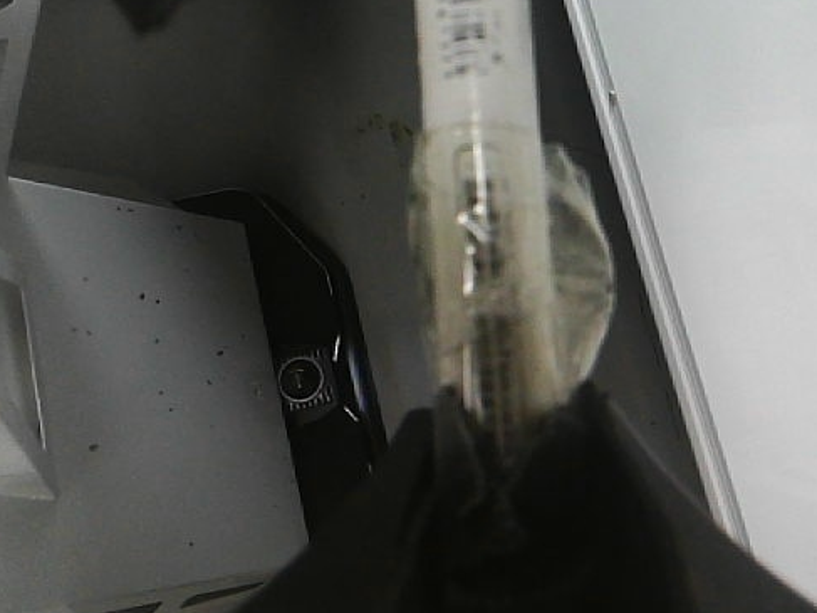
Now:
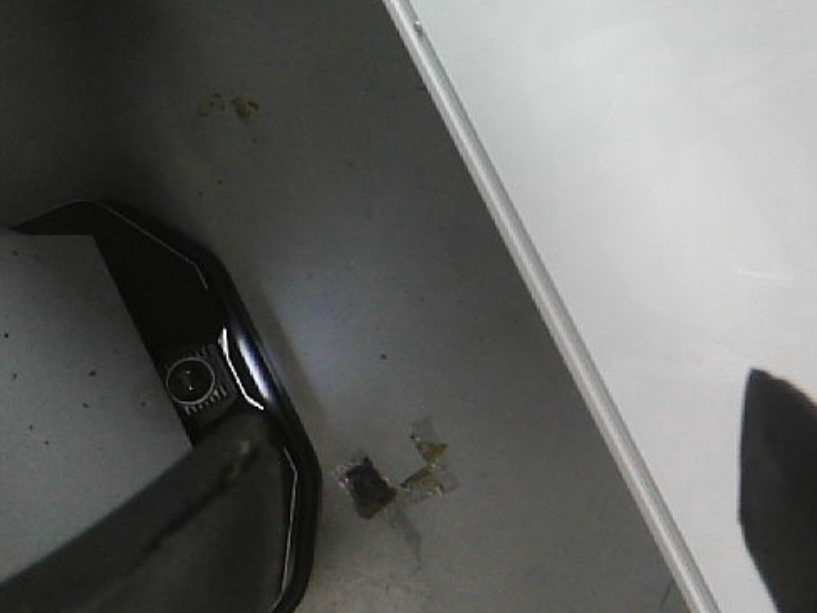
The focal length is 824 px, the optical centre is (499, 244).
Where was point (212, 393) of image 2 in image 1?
[317, 396]
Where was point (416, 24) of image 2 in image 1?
[611, 92]
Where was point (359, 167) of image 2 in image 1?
hidden
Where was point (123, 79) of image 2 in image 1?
[297, 85]
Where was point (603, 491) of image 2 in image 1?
hidden
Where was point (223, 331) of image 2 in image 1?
[337, 338]
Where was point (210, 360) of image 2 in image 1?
[322, 363]
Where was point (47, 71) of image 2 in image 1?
[233, 66]
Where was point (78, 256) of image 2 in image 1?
[229, 240]
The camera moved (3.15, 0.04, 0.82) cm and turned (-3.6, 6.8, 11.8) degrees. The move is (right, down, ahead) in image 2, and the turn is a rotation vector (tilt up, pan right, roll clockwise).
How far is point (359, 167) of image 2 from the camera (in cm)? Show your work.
Same point in image 1: hidden, so can't triangulate
Depth ~ 115.2 cm
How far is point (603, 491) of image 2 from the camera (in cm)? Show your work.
Same point in image 1: hidden, so can't triangulate
Depth ~ 111.2 cm
